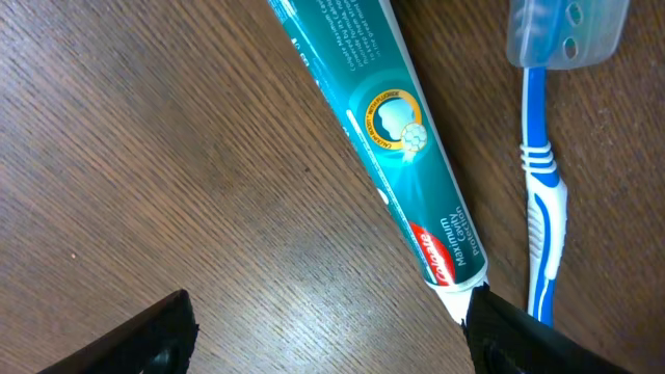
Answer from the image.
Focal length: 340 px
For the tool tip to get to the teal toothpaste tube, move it 0.3 cm to the right, 7.0 cm up and 2.0 cm forward.
